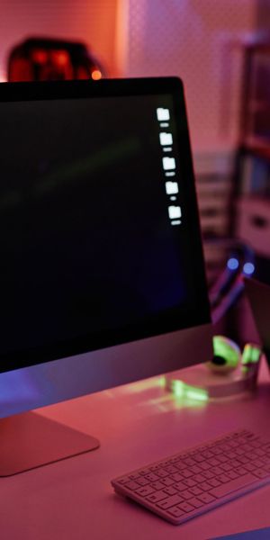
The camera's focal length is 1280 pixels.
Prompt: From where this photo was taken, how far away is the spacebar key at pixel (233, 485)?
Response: Around 2.07 metres.

